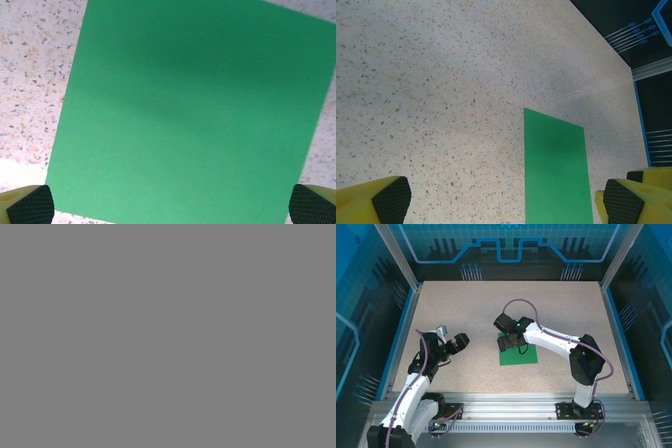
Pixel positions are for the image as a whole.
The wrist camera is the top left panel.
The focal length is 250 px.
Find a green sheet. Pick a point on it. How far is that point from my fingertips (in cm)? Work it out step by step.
Where the fingertips would meet: at (171, 197), depth ≈ 9.3 cm
Green sheet: at (198, 128), depth ≈ 18.7 cm
Ahead = object depth - fingertip depth = 18.7 - 9.3 = 9.4 cm
Right of the fingertips ≈ 2.2 cm
Down from the fingertips ≈ -1.7 cm
Straight-line distance = √(ahead² + right² + down²) = √(9.4² + 2.2² + (-1.7)²) = 9.8 cm
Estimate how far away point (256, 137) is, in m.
0.191
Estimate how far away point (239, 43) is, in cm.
18.2
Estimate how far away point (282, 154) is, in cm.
19.4
